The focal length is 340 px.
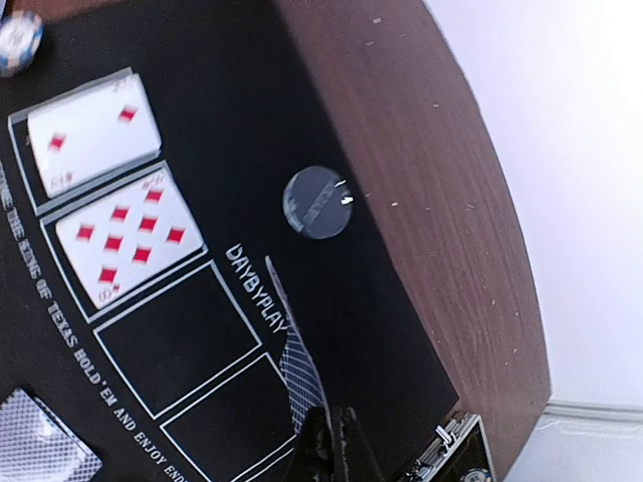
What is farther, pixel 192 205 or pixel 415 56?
pixel 415 56

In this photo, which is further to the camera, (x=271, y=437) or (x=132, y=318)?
(x=271, y=437)

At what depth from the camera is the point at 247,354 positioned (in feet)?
0.759

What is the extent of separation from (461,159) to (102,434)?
48.6 cm

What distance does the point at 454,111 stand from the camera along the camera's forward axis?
1.459 ft

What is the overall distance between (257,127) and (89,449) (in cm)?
26.8

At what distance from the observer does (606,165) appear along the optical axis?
0.384m

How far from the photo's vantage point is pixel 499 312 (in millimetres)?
439

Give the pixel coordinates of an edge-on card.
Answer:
[296, 377]

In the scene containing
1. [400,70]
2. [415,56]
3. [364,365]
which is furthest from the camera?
[415,56]

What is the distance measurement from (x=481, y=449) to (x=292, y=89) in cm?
45.7

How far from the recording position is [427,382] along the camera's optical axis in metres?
0.324

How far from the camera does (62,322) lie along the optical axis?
16.4cm

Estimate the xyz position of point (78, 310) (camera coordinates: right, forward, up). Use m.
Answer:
(-0.154, 0.171, -0.045)

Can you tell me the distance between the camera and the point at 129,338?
187 millimetres

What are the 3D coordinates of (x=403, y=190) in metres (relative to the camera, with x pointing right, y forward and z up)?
(0.082, 0.352, 0.051)

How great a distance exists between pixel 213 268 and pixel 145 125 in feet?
0.373

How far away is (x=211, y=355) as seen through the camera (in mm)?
217
